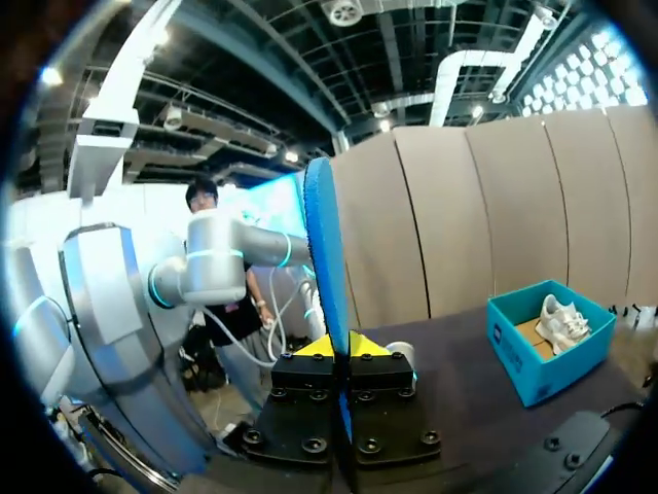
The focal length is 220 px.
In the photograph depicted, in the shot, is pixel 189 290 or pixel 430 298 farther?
pixel 430 298

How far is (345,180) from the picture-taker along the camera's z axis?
180.0cm

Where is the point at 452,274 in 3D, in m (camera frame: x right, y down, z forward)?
(0.880, 0.169, 1.582)

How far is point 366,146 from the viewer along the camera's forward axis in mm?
1583

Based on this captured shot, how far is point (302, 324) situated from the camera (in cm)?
240.7

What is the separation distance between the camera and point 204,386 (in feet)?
5.286

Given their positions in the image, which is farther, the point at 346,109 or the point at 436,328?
the point at 346,109

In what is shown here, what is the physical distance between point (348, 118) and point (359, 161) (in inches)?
179.83

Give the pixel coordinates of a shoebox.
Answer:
(545, 355)

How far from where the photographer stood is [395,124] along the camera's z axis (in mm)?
5046

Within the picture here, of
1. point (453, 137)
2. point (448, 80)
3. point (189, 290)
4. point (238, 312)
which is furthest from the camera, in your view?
point (448, 80)

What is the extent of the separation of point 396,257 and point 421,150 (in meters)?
0.863

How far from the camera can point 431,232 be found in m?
1.534

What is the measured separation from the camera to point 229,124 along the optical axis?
3586mm

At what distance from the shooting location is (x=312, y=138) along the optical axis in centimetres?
550.7

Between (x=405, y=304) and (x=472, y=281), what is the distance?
2.041 ft

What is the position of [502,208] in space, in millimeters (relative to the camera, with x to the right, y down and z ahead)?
(1334, -377, 1436)

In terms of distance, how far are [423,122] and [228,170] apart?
18.685 feet
